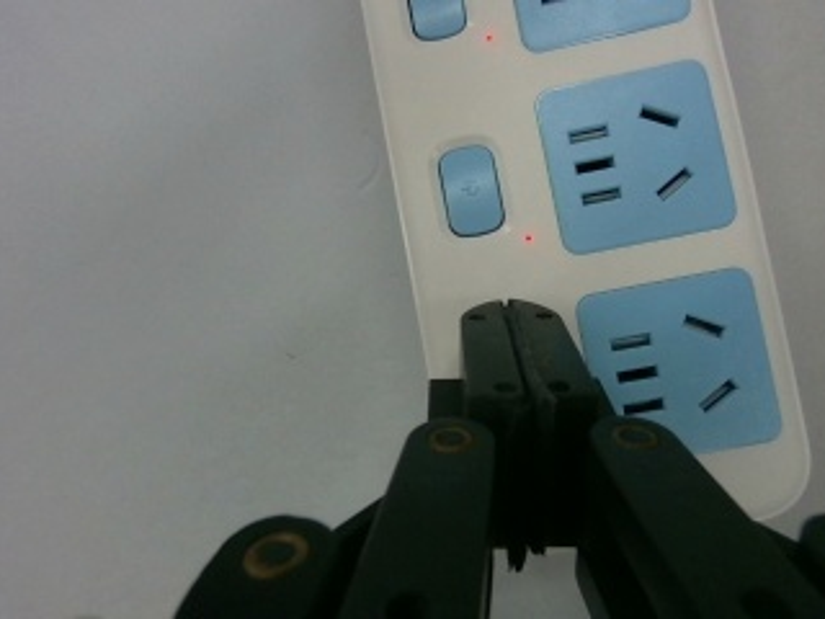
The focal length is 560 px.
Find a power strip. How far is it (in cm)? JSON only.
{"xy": [573, 181], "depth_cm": 11.2}
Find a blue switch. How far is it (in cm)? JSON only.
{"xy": [467, 163], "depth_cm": 11.4}
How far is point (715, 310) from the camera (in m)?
0.108
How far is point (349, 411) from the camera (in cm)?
14.3
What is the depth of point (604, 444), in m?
0.070
